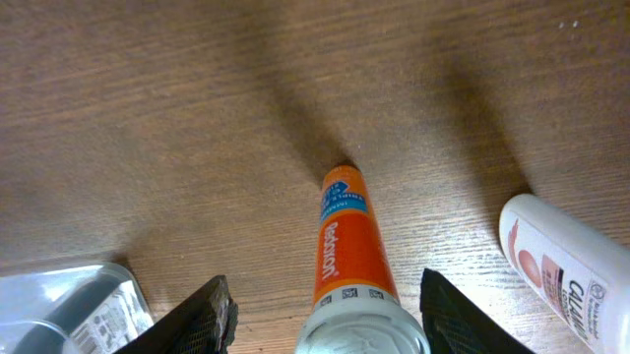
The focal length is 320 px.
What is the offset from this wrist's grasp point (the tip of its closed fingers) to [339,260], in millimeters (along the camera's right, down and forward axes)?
(9, -8, 8)

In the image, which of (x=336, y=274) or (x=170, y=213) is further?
(x=170, y=213)

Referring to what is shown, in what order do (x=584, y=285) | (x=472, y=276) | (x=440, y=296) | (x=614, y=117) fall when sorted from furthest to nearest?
(x=472, y=276), (x=614, y=117), (x=584, y=285), (x=440, y=296)

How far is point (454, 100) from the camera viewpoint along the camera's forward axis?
7.41 inches

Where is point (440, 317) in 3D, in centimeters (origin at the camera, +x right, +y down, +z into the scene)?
(2.9, 3.2, 7.3)

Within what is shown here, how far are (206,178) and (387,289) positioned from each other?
0.516 ft

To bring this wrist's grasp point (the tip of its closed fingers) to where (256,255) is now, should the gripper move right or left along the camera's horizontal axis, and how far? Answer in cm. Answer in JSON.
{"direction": "left", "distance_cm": 4.0}

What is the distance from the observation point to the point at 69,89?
0.200 m

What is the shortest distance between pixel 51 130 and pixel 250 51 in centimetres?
14.4

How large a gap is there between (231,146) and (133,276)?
0.419 feet

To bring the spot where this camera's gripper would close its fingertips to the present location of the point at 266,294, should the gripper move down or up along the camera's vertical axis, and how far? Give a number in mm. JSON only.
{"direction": "down", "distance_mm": 54}

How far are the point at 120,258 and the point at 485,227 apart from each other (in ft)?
0.856

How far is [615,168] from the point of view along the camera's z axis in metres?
0.195

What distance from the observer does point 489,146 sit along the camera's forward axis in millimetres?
195

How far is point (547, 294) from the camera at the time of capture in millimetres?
165

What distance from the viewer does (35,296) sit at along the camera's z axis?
251 mm

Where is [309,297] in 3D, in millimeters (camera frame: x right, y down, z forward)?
(-2, 90, 237)

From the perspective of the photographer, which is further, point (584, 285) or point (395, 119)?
point (395, 119)

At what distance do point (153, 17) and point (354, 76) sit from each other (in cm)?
12.2

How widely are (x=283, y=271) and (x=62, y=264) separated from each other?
169mm

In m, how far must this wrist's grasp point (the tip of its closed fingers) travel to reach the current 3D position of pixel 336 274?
0.009

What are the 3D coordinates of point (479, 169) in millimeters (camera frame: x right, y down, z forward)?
(106, -4, 200)

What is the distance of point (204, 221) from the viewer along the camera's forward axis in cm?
22.3

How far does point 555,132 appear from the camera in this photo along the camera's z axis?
190 millimetres

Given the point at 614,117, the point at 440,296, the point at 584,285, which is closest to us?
the point at 440,296

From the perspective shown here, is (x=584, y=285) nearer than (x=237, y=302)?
Yes

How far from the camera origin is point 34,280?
24.7cm
